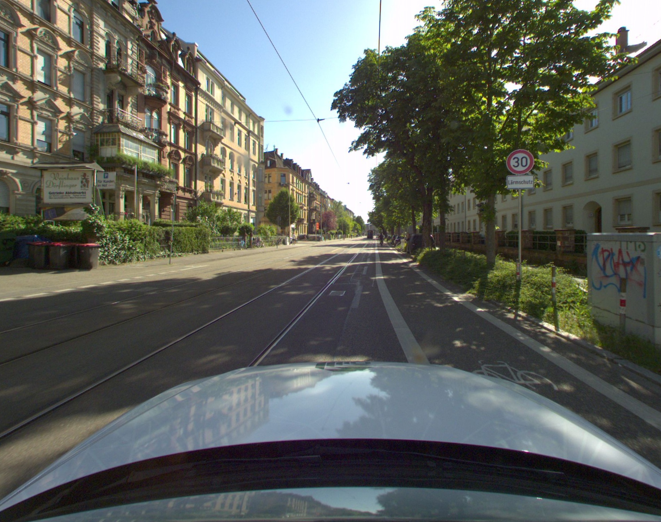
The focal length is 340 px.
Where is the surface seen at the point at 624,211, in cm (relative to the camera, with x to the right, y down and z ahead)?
(1621, -270, 1811)

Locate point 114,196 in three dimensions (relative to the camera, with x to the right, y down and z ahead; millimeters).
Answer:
(-14049, -4212, 22144)

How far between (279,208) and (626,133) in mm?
46343

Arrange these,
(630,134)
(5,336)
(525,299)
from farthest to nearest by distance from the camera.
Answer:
1. (630,134)
2. (525,299)
3. (5,336)

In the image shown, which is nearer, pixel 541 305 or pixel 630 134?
pixel 541 305

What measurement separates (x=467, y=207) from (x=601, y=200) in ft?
97.7

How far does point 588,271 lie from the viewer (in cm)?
576

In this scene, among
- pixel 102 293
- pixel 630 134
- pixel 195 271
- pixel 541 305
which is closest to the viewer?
pixel 541 305

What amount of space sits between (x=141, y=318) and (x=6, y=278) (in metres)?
9.29

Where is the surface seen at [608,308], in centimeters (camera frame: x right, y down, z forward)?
(443, 73, 535)

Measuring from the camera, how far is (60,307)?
7191 mm

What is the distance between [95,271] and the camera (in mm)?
13844

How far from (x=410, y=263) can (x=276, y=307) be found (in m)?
11.1

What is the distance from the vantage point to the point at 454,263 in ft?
39.0

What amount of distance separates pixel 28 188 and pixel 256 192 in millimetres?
34690

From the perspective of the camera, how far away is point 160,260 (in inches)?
734

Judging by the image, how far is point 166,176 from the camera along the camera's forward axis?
28.4 meters

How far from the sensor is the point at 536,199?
90.9ft

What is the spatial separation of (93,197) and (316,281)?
11950 millimetres

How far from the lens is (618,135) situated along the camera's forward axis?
18.0m

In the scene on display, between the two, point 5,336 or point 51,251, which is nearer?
point 5,336

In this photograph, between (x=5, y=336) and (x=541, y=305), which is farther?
(x=541, y=305)

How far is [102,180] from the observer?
15391 millimetres
